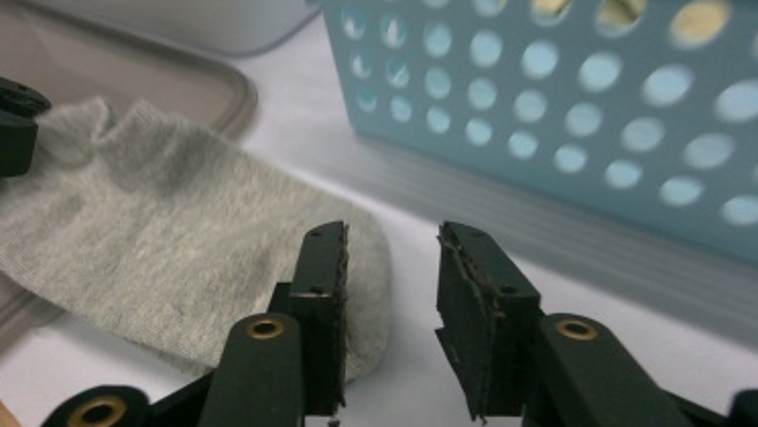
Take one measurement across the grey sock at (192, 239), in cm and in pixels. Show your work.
Actual span: about 7.6 cm
Edges: (141, 342), (238, 149)
Apparent span = sqrt((238 - 141)^2 + (342 - 149)^2) = 216 px
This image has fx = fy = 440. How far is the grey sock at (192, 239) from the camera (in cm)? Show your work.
Distance from the camera = focal length * actual span / apparent span = 440 * 7.6 / 216 = 15.5 cm
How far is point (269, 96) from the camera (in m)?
0.215
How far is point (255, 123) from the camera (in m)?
0.204
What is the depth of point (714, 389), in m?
0.111
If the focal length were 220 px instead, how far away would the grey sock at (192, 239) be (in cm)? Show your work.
Distance from the camera = focal length * actual span / apparent span = 220 * 7.6 / 216 = 7.7 cm
